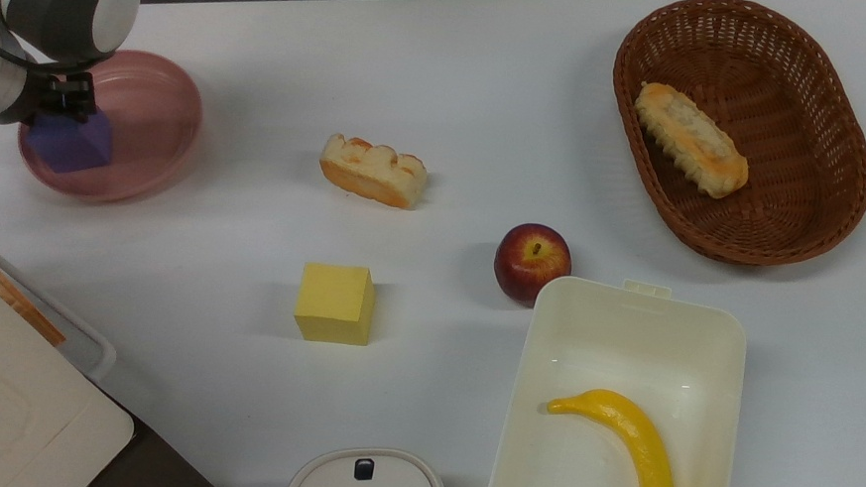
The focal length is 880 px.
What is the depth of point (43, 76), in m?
0.809
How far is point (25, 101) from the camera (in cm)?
78.6
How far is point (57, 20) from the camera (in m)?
0.633
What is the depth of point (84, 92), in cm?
84.2
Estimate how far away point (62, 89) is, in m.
0.837
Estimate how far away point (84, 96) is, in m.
0.842
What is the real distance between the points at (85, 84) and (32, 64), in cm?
5.7
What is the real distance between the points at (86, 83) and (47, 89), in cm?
3.8
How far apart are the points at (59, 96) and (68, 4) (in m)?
0.236
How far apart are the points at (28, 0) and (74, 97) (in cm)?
24.0
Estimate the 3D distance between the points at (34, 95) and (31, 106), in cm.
1.1
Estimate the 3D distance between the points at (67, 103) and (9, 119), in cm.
10.4
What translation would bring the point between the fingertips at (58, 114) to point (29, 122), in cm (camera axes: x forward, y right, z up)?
-1.9, -2.0, -1.3
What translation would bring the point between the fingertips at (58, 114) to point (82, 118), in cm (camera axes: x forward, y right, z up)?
-1.1, 3.2, -0.7
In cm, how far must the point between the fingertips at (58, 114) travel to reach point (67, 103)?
5.4
